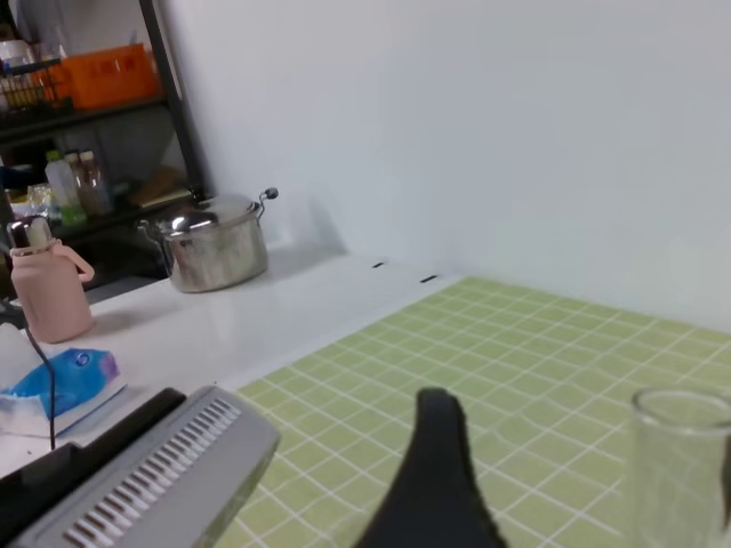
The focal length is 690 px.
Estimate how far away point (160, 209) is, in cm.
194.1
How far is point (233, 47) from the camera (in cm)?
155.0
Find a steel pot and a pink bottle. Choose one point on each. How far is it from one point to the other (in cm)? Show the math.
Steel pot: pixel (209, 240), depth ≈ 132.2 cm
Pink bottle: pixel (47, 279), depth ≈ 119.4 cm
Offset in the image plane ≈ 26.0 cm
Depth offset = 132.2 - 119.4 = 12.8 cm
Total distance = √(offset in the image plane² + depth offset²) = √(26.0² + 12.8²) = 29.0 cm
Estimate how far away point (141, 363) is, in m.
1.05
